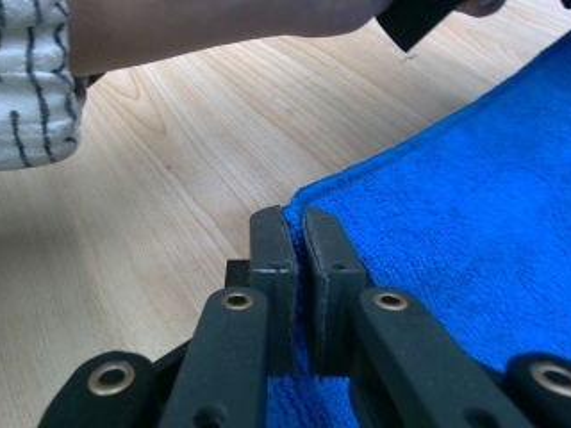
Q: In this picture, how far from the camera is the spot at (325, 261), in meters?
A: 0.08 meters.
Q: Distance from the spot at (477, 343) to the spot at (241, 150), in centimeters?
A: 14 centimeters.
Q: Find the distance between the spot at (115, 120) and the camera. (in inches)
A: 9 inches.
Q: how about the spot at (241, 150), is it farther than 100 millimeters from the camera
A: Yep.
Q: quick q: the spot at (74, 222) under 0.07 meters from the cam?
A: Nope.
